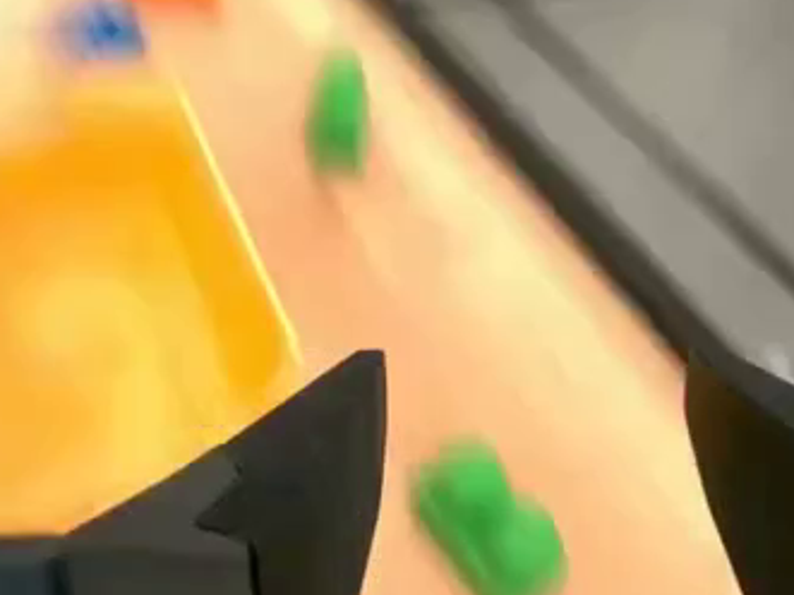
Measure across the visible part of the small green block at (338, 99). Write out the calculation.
Actual size ≈ 6.6 cm
Edges: (338, 51), (338, 169)
Apparent size = 169 - 51 = 118 px
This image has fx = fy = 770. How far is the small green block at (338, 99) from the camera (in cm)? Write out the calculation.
Distance = focal length · actual size / apparent size = 770 · 6.6 / 118 = 43.1 cm
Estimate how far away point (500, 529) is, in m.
0.29
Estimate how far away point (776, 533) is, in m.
0.08
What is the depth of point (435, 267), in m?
0.38
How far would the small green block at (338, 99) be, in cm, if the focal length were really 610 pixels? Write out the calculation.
Distance = focal length · actual size / apparent size = 610 · 6.6 / 118 = 34.1 cm
